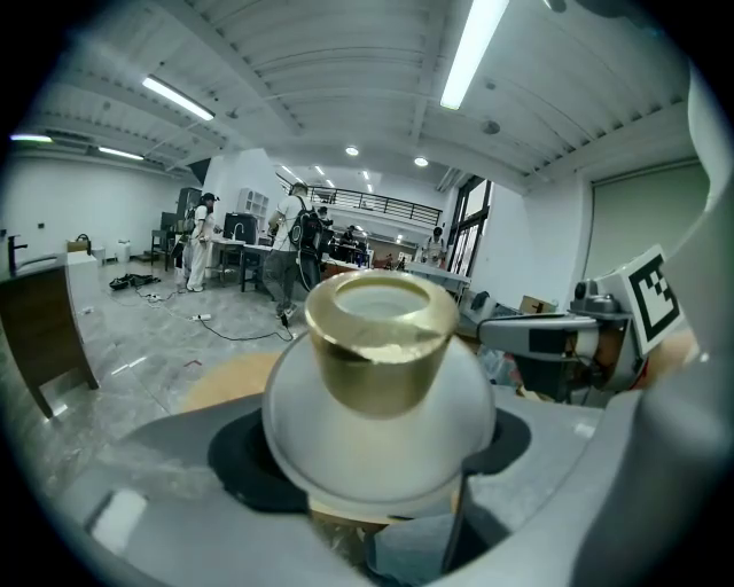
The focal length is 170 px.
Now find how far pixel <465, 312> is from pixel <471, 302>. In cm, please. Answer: 29.0 centimetres.
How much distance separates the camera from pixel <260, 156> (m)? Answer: 3.284 metres.
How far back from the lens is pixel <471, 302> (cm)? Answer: 290.2 centimetres.
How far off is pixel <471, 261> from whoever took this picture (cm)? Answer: 395.7 centimetres.
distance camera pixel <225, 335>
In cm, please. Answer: 131.4 centimetres.
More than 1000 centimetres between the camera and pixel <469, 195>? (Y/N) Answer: N.
